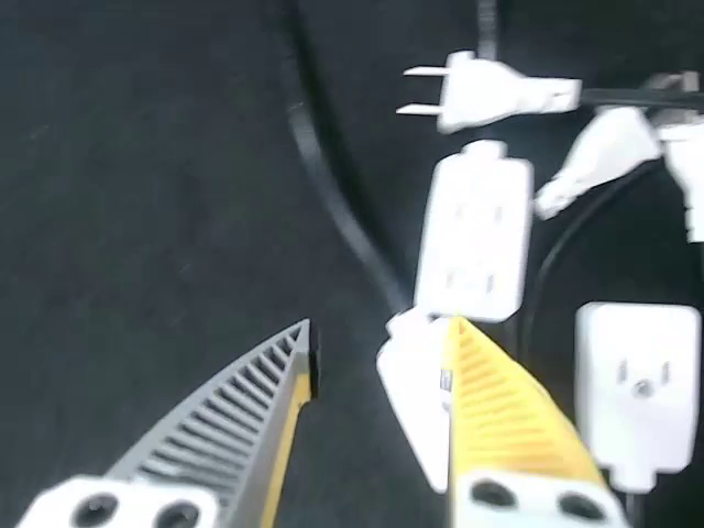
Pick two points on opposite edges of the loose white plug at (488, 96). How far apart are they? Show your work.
Physical size ≈ 2.2 cm
Edge pixels: (481, 58), (493, 122)
Apparent size = √((493 − 481)² + (122 − 58)²) = 65 px
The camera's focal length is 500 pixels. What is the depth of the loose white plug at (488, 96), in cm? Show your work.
Depth = focal length × physical size / apparent size = 500 × 2.2 / 65 = 16.9 cm
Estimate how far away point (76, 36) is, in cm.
20.1
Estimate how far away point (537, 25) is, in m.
0.178
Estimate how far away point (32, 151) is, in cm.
20.2
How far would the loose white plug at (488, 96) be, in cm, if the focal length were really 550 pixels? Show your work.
Depth = focal length × physical size / apparent size = 550 × 2.2 / 65 = 18.6 cm
